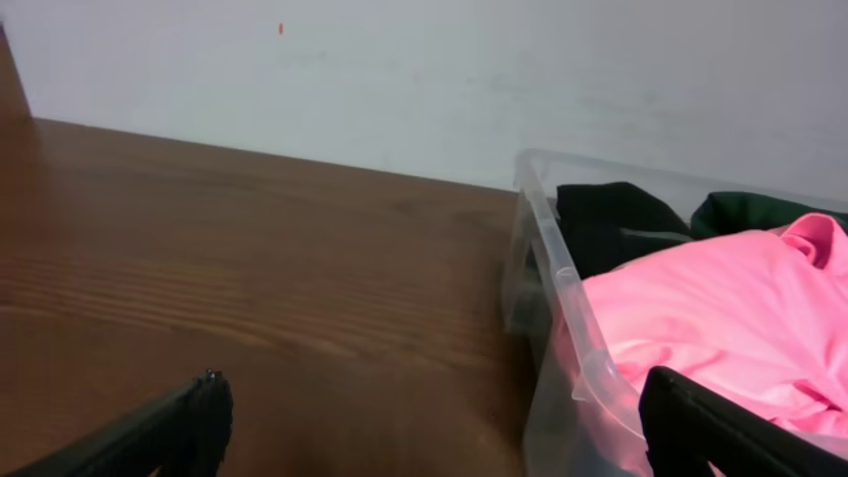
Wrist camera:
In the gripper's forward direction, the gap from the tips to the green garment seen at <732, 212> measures 24.3 centimeters.
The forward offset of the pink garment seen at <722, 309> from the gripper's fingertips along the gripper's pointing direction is 11.2 centimeters.
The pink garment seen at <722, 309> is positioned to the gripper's right.
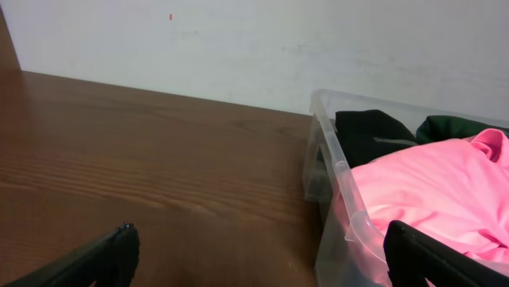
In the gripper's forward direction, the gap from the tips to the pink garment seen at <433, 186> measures 11.1 centimeters.
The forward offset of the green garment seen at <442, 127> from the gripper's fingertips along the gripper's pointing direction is 24.2 centimeters.
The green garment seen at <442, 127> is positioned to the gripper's right.
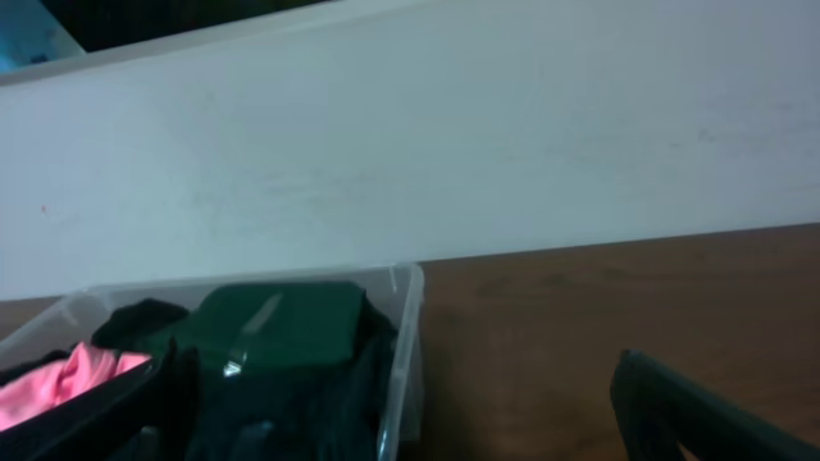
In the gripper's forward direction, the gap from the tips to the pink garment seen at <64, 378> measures 14.2 centimeters.
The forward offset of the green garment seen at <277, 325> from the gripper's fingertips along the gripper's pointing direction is 19.2 centimeters.
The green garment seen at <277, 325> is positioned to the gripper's left.
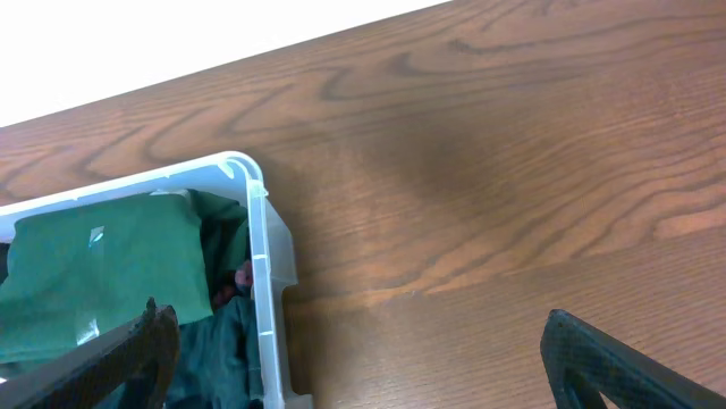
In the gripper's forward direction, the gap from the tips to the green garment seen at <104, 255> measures 15.5 centimeters.
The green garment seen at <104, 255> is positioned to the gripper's left.
